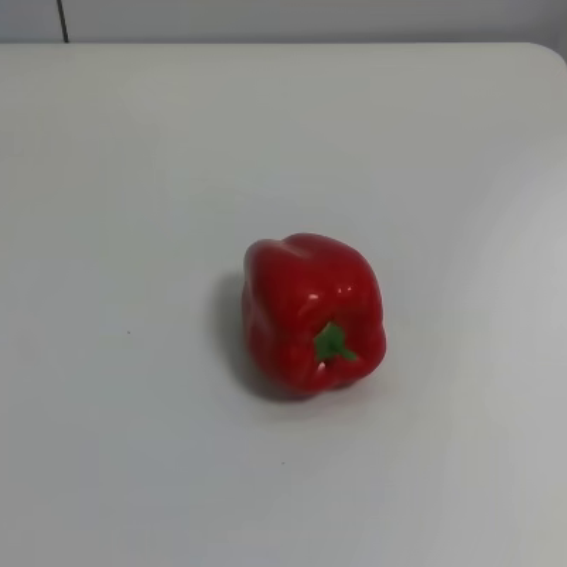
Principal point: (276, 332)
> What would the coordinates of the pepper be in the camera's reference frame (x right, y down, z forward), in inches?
0.7, -0.4, 16.7
